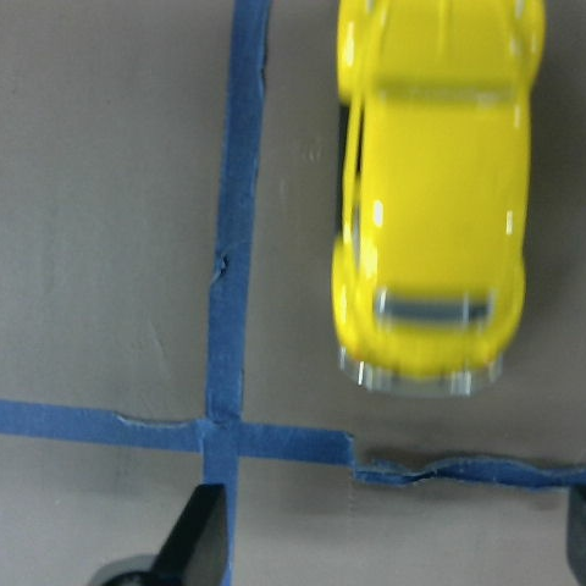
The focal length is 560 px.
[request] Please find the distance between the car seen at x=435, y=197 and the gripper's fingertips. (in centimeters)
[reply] 8.8 cm
